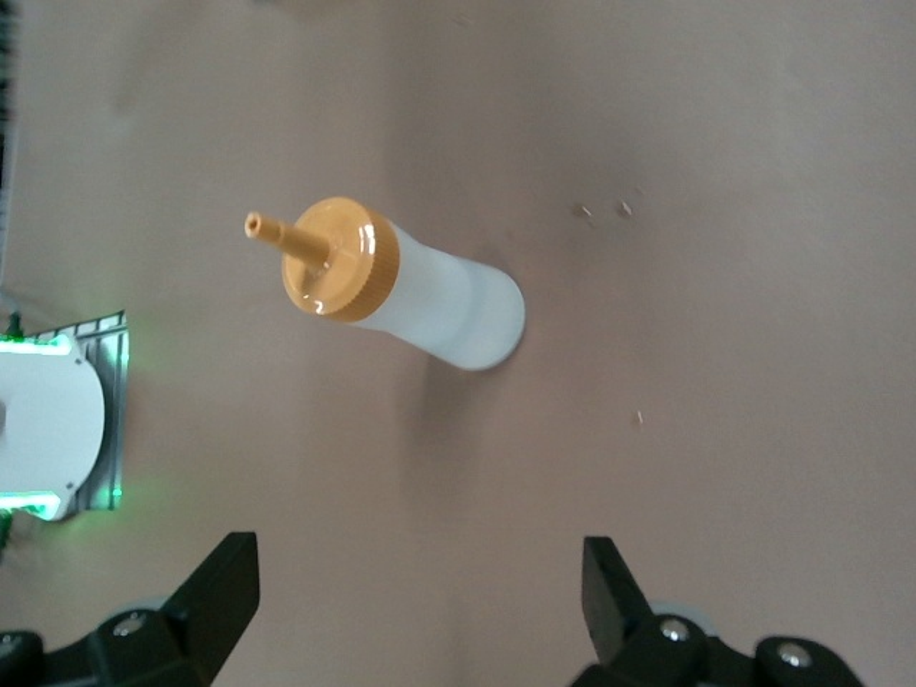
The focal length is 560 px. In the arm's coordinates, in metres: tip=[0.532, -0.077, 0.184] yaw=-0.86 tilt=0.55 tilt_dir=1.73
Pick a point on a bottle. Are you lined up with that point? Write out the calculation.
Bottle: at (354, 271)
Going straight down, the gripper lands at: (587, 488)
Offset right in the picture ≈ -0.056 m
Offset up in the picture ≈ 0.102 m
Picture right, in the arm's axes = (cos(yaw), sin(yaw)) = (cos(-0.86), sin(-0.86)) = (0.652, -0.758)
Picture up, in the arm's axes = (-sin(yaw), cos(yaw)) = (0.758, 0.652)
Move = offset right · picture right + offset up · picture up = -0.056 · (0.652, -0.758) + 0.102 · (0.758, 0.652) = (0.041, 0.109) m
New position = tip + move = (0.532, -0.077) + (0.041, 0.109) = (0.573, 0.032) m
Distance to move = √(0.041² + 0.109²) = 0.116 m
Lined up (within 0.02 m)? 0.116 ≥ 0.02, so no
